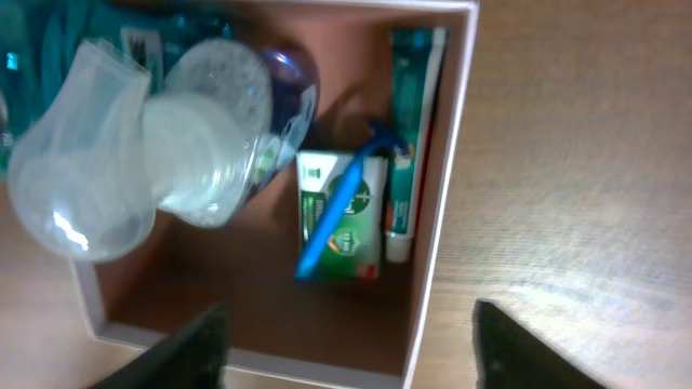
In the pointing direction, the distance still to close between the jaws and the blue razor @ [347, 186] is 124 mm.
The side offset from the fingertips to the blue razor @ [347, 186] works out to 2 mm to the right.
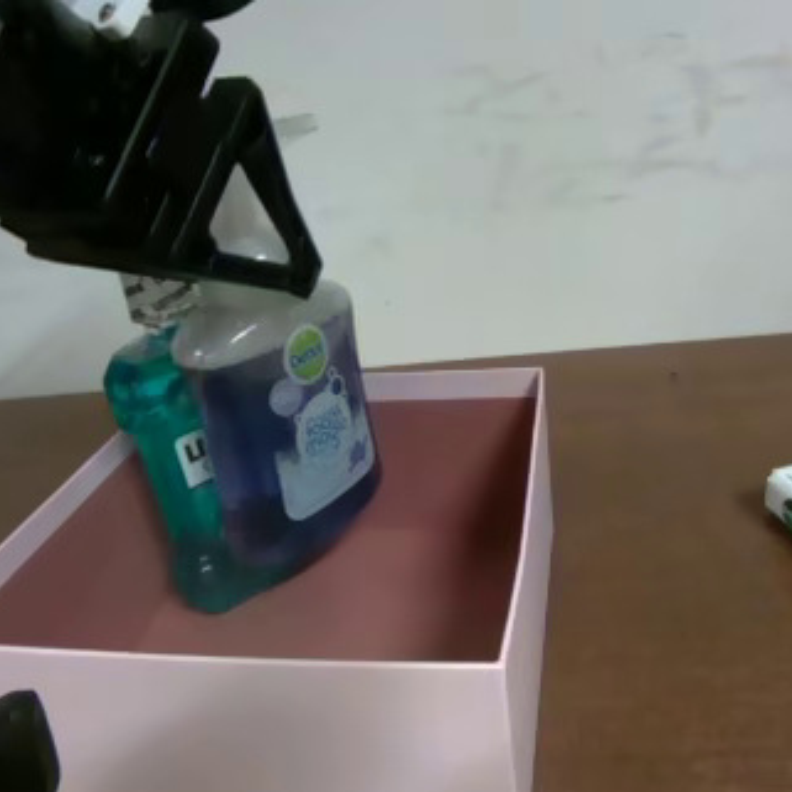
In the pointing direction, the distance still to close between the jaws and the teal bottle @ [161, 482] is 246 mm.
The side offset from the fingertips to the blue bottle @ [284, 420] works out to 61 mm to the left.
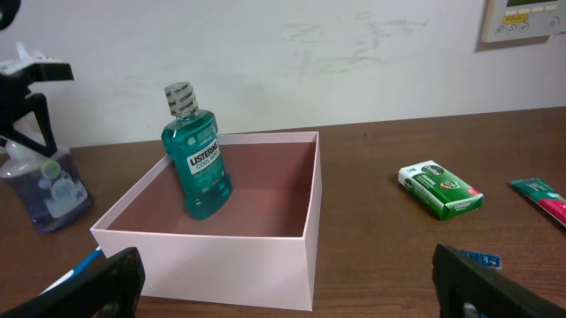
In the pointing direction, the distance still to close between the jaws and the container @ [221, 256] is 108 mm.
The side offset from the fingertips to the container @ [221, 256] works out to 49 mm to the left.
